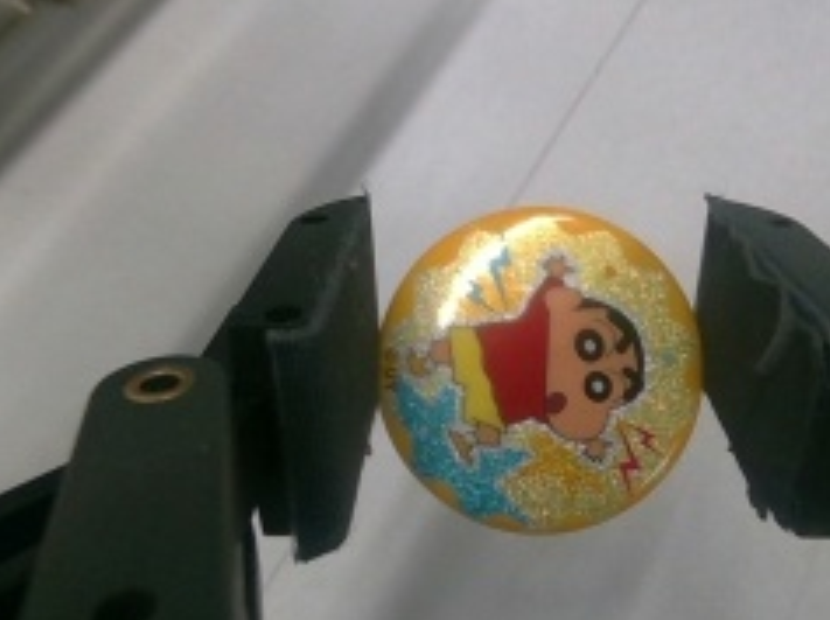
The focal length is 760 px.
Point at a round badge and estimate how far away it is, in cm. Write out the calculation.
Position in the image: (541, 362)
Edges: (541, 208), (541, 530)
Size in pixels = 530 - 208 = 322 px
Physical size ~ 3.9 cm
Depth = focal length * physical size / size in pixels = 760 * 3.9 / 322 = 9.2 cm
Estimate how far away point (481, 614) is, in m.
0.15
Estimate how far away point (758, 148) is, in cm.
18.8
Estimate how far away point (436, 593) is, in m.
0.15
